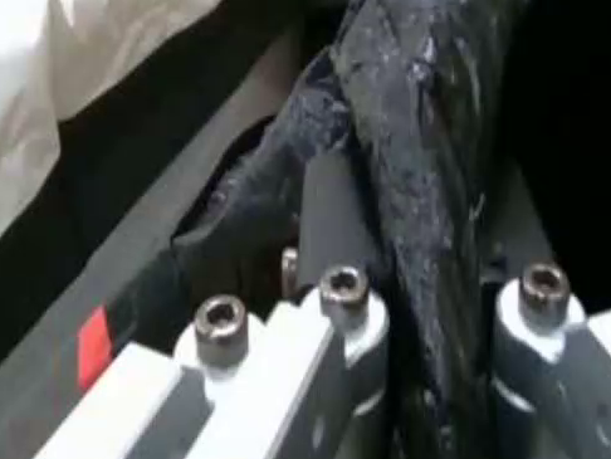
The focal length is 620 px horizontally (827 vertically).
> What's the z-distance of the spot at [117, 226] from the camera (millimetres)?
665 mm
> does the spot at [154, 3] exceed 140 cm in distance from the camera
nope
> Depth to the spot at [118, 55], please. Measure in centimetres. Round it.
60 cm
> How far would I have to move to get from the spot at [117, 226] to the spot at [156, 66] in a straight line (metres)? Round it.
0.14 m
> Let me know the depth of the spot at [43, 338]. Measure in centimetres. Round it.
58 cm
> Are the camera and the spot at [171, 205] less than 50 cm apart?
nope
